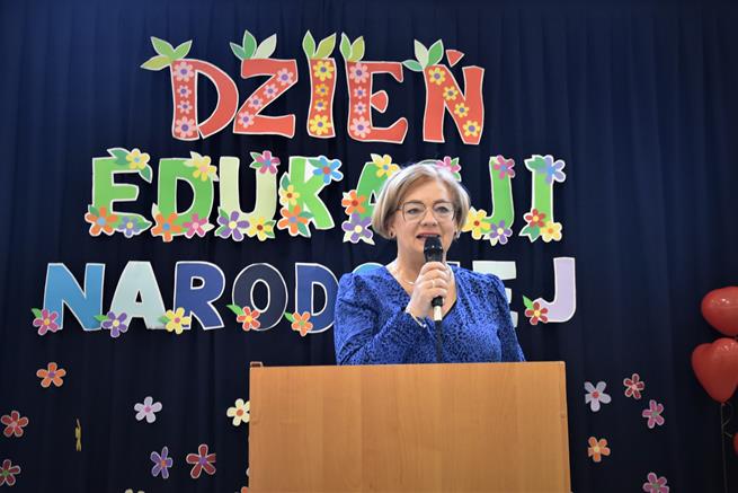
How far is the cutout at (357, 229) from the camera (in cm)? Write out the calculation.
Opposite edges: (342, 229), (372, 229)
Real span ≈ 9.6 cm
Span in pixels = 372 − 342 = 30 px
Focal length ≈ 860 px
Depth = focal length × real span ÷ span in pixels = 860 × 9.6 ÷ 30 = 275.2 cm
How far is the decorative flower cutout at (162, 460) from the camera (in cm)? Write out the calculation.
Opposite edges: (165, 446), (165, 479)
Real span ≈ 10.3 cm
Span in pixels = 479 − 446 = 33 px
Depth = focal length × real span ÷ span in pixels = 860 × 10.3 ÷ 33 = 268.4 cm
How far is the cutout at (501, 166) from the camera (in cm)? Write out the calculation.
Opposite edges: (490, 164), (514, 164)
Real span ≈ 7.8 cm
Span in pixels = 514 − 490 = 24 px
Depth = focal length × real span ÷ span in pixels = 860 × 7.8 ÷ 24 = 279.5 cm
